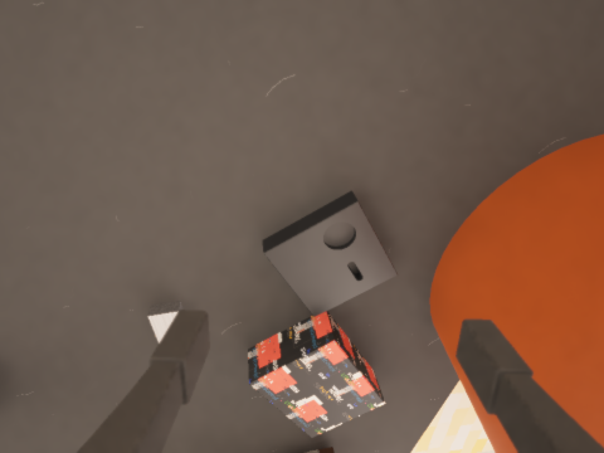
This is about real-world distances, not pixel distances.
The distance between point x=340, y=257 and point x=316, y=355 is 76 millimetres.
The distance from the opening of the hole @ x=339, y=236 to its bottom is 4 millimetres.
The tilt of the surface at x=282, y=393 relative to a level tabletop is 0 degrees.
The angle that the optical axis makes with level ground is 57 degrees.
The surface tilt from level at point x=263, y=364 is 90 degrees.
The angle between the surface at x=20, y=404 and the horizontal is 0 degrees.
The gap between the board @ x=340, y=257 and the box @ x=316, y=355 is 11 millimetres.
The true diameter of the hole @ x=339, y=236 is 21 millimetres.
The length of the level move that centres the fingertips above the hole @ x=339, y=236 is 53 millimetres.
